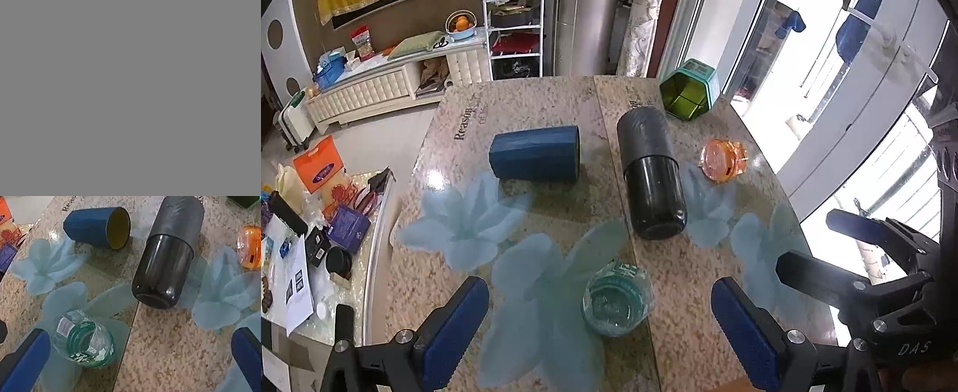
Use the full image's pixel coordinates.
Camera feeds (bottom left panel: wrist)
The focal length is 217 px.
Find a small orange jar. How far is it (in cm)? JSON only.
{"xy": [259, 247], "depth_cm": 27.1}
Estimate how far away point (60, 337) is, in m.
0.237
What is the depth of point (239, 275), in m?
0.316
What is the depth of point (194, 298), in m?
0.310
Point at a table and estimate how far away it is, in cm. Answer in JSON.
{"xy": [175, 384], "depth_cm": 24.7}
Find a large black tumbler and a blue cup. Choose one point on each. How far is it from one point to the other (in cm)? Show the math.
Large black tumbler: at (168, 260), depth ≈ 28.4 cm
Blue cup: at (97, 227), depth ≈ 34.5 cm
Offset in the image plane ≈ 12.1 cm
Depth offset = 34.5 − 28.4 = 6.1 cm
Total distance = √(offset in the image plane² + depth offset²) = √(12.1² + 6.1²) = 13.6 cm
